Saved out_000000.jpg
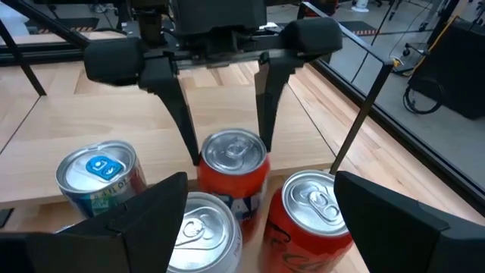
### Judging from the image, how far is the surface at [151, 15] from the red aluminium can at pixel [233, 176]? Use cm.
52.1 centimeters

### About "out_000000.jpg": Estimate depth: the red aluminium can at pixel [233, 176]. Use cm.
18.8 centimeters

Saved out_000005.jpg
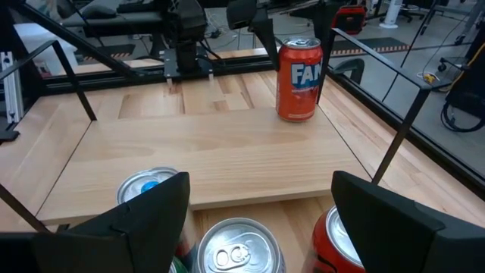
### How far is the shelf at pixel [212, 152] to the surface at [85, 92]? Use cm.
42.3 centimeters

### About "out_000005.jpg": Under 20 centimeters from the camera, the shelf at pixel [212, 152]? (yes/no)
no

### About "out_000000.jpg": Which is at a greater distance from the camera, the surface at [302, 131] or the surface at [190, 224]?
the surface at [302, 131]

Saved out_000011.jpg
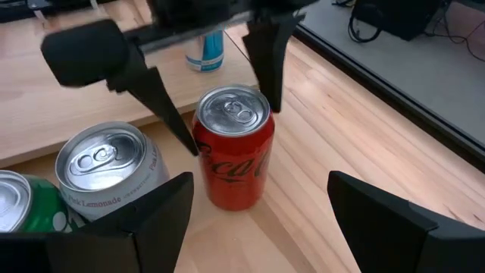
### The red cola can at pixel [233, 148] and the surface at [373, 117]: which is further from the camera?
the surface at [373, 117]

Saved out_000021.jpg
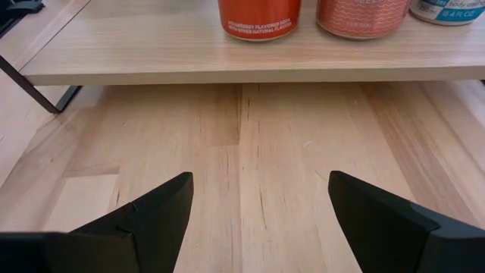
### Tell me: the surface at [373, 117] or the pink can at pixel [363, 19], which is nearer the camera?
the pink can at pixel [363, 19]

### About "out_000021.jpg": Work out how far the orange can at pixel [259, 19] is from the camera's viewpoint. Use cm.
17.2 centimeters

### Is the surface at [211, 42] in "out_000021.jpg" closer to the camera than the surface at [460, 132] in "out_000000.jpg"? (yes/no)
yes

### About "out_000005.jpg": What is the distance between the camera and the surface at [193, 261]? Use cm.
16.9 centimeters

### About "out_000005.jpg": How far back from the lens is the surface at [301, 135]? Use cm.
38.2 centimeters

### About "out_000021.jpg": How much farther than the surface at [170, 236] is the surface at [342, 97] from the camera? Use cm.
13.1 centimeters

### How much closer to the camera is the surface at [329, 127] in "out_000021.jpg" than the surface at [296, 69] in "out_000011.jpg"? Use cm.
22.1 centimeters

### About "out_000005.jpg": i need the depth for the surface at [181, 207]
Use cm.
9.4 centimeters

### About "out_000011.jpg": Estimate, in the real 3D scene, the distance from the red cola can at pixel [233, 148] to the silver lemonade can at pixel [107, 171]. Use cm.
8.0 centimeters

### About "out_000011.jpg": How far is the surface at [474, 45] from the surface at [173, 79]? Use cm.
268.0 centimeters

